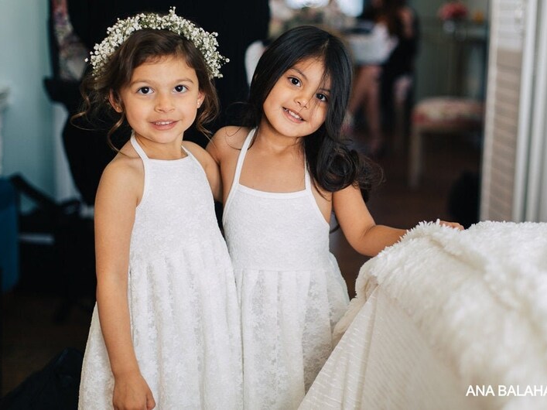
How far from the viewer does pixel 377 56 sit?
6672 mm

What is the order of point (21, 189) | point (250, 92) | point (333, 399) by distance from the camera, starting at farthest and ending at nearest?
point (21, 189) > point (250, 92) > point (333, 399)

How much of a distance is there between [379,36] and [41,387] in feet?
17.9

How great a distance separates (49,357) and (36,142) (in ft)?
3.60

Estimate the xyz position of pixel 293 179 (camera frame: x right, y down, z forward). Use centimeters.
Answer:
(4, -5, 155)

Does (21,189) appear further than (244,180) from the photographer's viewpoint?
Yes

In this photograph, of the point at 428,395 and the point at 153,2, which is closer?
the point at 428,395

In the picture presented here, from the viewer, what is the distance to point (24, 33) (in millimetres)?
2953

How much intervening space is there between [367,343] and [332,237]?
2.60 metres

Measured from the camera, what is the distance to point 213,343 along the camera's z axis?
4.66ft

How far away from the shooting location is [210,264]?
56.3 inches

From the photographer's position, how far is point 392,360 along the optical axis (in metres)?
1.18

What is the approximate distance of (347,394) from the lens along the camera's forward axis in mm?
1287

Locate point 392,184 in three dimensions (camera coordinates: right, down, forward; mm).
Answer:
(842, -145, 5188)

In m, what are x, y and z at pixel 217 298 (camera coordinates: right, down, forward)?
(-0.11, 0.18, 1.43)

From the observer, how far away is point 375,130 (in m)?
6.48

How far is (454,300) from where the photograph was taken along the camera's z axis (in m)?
1.02

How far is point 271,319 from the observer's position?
1.53m

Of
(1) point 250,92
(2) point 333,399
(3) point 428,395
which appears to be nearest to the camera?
(3) point 428,395

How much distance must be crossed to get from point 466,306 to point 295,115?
2.03ft

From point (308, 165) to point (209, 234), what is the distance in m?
0.27

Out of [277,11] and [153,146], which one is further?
[277,11]

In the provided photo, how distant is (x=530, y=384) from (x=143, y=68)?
0.85m
